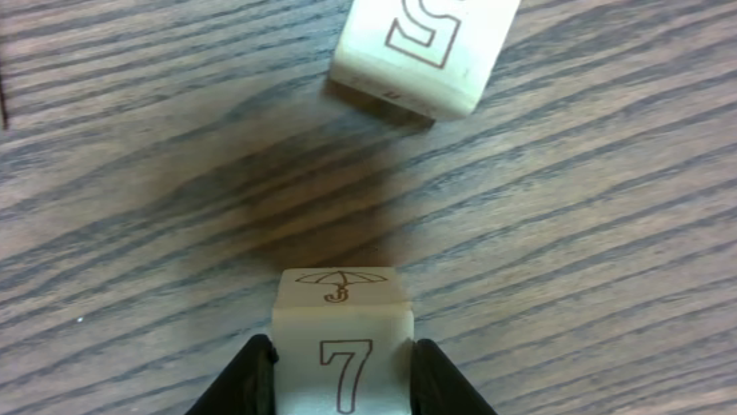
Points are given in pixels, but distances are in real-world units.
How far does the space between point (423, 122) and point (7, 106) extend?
0.346 ft

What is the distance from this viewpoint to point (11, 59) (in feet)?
0.34

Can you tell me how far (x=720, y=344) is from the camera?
0.14 meters

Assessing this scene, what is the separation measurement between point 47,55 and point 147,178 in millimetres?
38

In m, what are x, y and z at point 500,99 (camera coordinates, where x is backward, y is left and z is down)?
(-0.116, -0.035, -0.029)

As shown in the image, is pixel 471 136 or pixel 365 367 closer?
pixel 365 367

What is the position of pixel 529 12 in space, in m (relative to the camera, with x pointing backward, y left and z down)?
(-0.113, -0.042, -0.051)

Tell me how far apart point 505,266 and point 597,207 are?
0.03 m

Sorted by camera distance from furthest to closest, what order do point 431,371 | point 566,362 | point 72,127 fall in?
1. point 566,362
2. point 72,127
3. point 431,371

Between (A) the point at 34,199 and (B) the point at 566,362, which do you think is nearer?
(A) the point at 34,199

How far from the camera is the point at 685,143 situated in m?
0.12

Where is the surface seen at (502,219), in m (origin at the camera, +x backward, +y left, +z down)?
(-0.121, -0.037, 0.003)

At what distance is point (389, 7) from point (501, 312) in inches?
3.50

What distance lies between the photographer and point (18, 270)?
0.11 meters

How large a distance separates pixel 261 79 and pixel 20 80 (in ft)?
0.20

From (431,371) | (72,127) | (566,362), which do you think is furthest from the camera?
(566,362)

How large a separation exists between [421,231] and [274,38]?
6.4 centimetres

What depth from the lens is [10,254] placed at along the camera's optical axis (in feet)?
0.36

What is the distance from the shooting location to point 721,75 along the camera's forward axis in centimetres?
12.0

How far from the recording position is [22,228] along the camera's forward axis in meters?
0.11

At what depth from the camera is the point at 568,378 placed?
0.433 ft

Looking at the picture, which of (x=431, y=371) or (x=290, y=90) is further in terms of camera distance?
(x=290, y=90)

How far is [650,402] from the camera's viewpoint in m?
0.14
